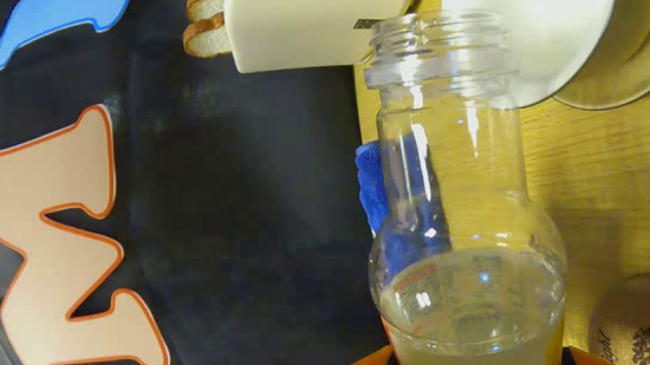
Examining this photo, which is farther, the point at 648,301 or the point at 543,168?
the point at 543,168

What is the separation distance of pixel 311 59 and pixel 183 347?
1.346 feet

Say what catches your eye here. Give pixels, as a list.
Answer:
- water bottle (467, 287)

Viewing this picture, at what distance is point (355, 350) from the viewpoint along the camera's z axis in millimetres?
467

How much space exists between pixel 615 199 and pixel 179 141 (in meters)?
0.463

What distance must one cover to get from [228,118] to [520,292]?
453 millimetres

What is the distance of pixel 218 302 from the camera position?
0.442 metres

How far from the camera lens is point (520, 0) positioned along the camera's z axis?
0.367 ft

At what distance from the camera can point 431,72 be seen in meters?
0.082

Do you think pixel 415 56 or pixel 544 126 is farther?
pixel 544 126

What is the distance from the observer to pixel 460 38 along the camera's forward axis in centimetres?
8.0

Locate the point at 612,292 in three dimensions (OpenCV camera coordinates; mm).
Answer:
(118, 55, 119)

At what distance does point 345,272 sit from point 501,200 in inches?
16.31

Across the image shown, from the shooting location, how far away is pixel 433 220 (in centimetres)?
9.0

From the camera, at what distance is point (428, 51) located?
82 millimetres

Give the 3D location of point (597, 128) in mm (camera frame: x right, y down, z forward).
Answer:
(107, -27, 122)

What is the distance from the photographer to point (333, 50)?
1.143ft
